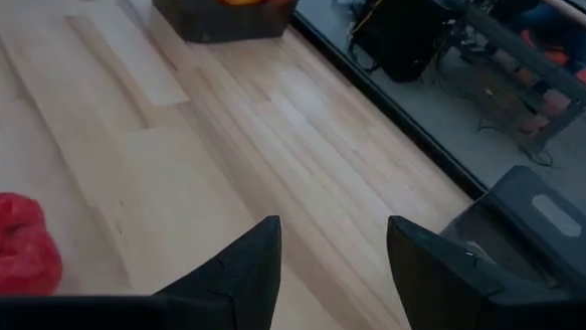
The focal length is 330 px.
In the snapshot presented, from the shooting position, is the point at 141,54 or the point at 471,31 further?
the point at 471,31

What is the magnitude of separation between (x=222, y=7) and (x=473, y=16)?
8.264ft

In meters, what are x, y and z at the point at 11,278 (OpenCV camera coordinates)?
(-0.136, 0.055, 0.162)

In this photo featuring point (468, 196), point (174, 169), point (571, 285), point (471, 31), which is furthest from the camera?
point (471, 31)

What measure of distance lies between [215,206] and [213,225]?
0.066 ft

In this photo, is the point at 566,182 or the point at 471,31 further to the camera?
the point at 471,31

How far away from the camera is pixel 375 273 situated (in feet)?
1.002

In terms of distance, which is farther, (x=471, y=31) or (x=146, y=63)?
(x=471, y=31)

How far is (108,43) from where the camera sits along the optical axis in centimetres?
39.3

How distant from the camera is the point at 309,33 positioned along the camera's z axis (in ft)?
1.801

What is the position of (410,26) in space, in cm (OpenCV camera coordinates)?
(79.1, -92.7, 218.0)

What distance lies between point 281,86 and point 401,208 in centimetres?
22.5

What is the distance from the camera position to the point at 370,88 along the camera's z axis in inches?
19.47

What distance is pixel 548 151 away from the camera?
2410 mm

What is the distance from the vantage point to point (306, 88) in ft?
1.520

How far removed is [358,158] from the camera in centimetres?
40.3

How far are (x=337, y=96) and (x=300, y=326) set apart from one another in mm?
323

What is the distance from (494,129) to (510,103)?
47.7cm

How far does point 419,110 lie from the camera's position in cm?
218.6

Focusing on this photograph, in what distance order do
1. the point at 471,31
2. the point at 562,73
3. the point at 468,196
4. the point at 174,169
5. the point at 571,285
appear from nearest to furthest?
the point at 174,169 < the point at 571,285 < the point at 468,196 < the point at 562,73 < the point at 471,31

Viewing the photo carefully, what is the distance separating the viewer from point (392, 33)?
89.26 inches

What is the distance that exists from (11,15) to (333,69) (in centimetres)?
40.0

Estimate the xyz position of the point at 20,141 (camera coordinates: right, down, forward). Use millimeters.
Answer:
(-228, -20, 281)
